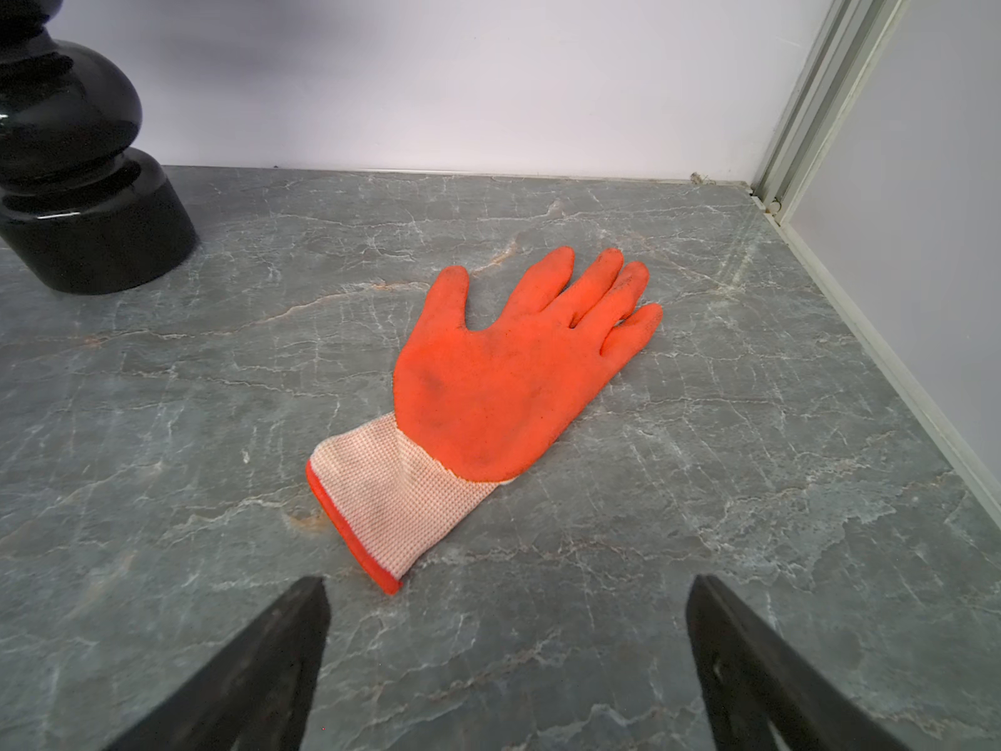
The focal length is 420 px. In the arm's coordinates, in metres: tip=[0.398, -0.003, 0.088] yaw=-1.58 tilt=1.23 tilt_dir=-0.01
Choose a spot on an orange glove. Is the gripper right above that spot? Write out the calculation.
Orange glove: pixel (494, 389)
Spot straight below the gripper: (502, 674)
Error right in the image ≈ -0.005 m
Error up in the image ≈ 0.109 m
Image right, in the arm's axes = (cos(yaw), sin(yaw)) = (cos(-1.58), sin(-1.58)) = (-0.009, -1.000)
Image up, in the arm's axes = (-sin(yaw), cos(yaw)) = (1.000, -0.009)
Move = error right * image right + error up * image up = -0.005 * (-0.009, -1.000) + 0.109 * (1.000, -0.009) = (0.109, 0.004) m
New position = tip + move = (0.398, -0.003) + (0.109, 0.004) = (0.507, 0.001) m
Length of the move = sqrt(0.109^2 + 0.004^2) = 0.109 m
Lined up (within 0.02 m)? 0.109 >= 0.02, so no
